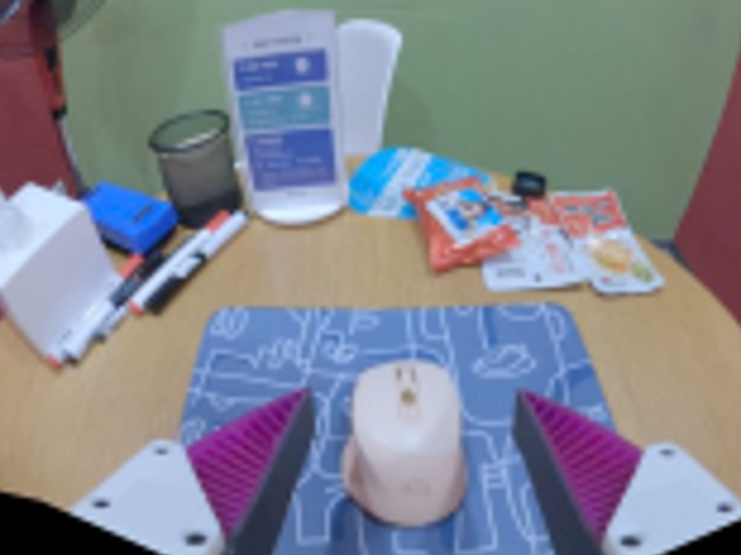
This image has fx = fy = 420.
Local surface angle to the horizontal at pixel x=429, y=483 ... 39°
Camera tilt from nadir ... 44°
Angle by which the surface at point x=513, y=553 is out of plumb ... 89°
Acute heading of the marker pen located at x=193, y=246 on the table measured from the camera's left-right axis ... 70°
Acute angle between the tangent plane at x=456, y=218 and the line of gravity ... 78°
